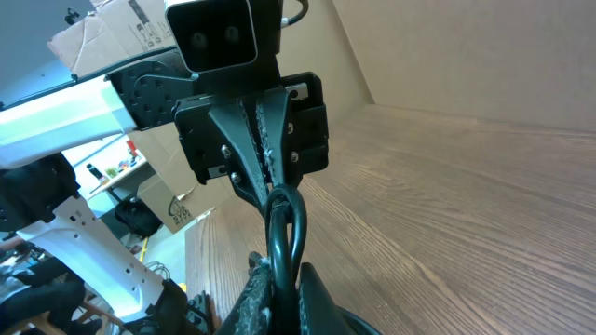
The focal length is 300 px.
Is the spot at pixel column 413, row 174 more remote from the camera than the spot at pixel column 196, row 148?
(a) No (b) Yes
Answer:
b
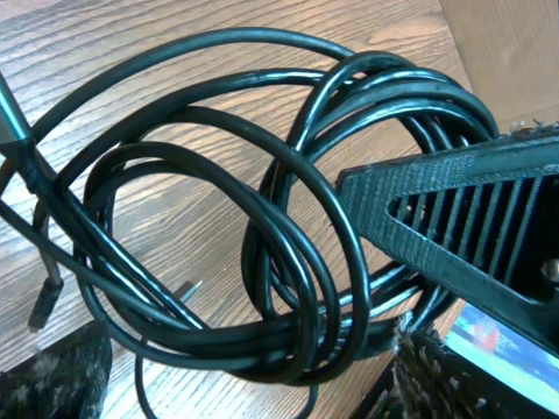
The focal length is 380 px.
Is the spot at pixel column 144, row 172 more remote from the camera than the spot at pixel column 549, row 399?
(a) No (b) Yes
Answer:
a
